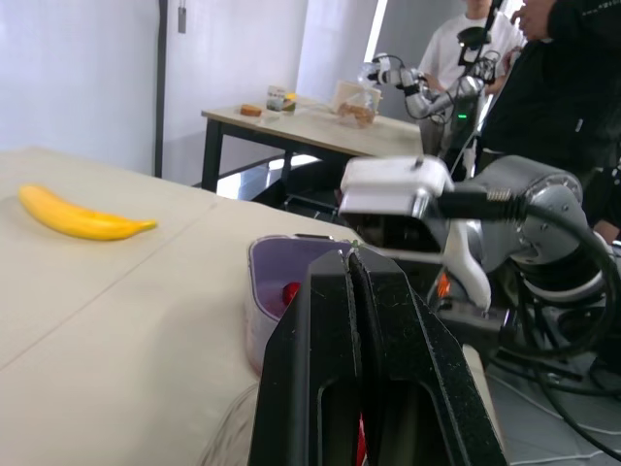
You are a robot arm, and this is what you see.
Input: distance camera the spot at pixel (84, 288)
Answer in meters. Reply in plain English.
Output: The image puts the spot at pixel (84, 288) at a depth of 0.384 meters.
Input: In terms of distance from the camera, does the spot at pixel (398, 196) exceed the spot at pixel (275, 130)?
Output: nope
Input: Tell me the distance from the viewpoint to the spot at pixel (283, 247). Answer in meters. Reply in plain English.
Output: From the lens, the spot at pixel (283, 247) is about 0.406 meters away.
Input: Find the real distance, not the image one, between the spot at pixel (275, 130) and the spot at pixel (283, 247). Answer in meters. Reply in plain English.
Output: Measured point to point, the spot at pixel (275, 130) and the spot at pixel (283, 247) are 0.898 meters apart.
